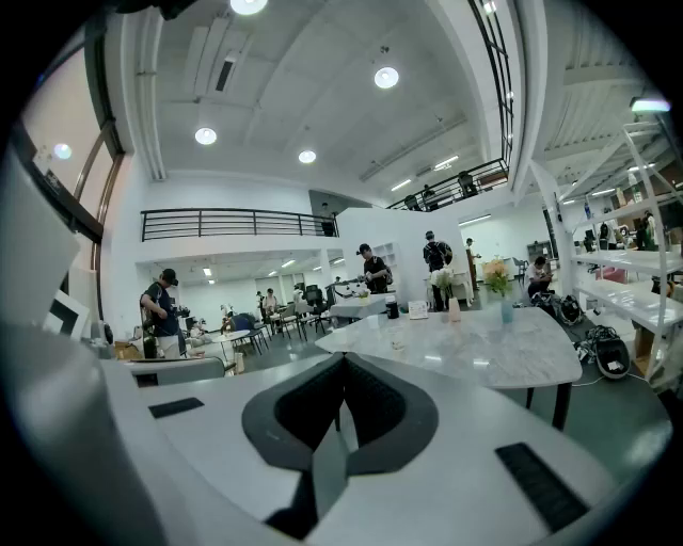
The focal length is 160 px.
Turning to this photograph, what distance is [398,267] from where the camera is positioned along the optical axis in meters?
4.24

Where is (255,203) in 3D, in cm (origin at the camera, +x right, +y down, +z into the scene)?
(-277.7, -226.2, 440.3)

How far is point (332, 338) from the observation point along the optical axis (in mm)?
956

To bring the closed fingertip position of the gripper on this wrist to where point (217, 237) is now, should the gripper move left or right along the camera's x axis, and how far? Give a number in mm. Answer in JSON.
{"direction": "left", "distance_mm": 3296}

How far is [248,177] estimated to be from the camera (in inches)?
163.25

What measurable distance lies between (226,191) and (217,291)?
11.235 ft

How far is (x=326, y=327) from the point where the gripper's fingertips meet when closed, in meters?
4.17

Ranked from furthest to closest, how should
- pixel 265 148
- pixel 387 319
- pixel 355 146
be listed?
pixel 355 146 > pixel 265 148 > pixel 387 319

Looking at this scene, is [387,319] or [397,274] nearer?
[387,319]

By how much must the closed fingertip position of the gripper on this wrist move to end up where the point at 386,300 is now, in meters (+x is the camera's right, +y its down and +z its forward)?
(0.315, 0.127, 1.044)

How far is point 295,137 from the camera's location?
13.184 ft

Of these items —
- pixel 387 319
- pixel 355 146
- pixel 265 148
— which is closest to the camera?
pixel 387 319

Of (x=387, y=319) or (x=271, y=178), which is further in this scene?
(x=271, y=178)

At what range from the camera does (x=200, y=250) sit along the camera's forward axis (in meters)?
3.17

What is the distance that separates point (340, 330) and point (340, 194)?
6427mm

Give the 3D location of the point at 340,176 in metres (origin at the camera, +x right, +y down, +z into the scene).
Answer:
(-0.168, -4.362, 6.427)

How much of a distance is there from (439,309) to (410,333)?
2.99m

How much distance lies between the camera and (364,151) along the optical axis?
524.7cm

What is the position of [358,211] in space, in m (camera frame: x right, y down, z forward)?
(0.450, -2.174, 5.242)

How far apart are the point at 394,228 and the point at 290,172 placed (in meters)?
4.08

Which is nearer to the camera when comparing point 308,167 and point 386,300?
point 386,300

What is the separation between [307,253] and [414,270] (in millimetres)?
3492

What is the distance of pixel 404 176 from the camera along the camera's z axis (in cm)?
659.3

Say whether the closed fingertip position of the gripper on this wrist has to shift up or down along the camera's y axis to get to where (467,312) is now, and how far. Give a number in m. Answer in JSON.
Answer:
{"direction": "down", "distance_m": 0.169}

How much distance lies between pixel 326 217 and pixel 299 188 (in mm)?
1512

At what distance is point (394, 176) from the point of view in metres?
6.67

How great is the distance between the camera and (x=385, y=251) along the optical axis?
4498 millimetres
